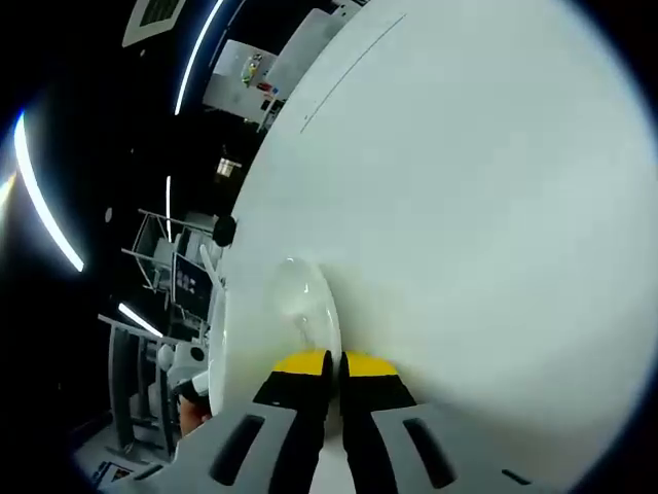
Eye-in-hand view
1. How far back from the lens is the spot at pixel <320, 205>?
I'd say 21.0 centimetres.
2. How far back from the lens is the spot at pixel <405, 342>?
I'd say 9.4 centimetres.
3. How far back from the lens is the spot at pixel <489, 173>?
I'd say 7.5 centimetres.
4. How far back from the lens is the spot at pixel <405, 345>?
I'd say 9.4 centimetres.
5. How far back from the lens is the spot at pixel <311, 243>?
I'd say 20.6 centimetres.
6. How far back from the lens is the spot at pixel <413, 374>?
I'd say 8.4 centimetres.
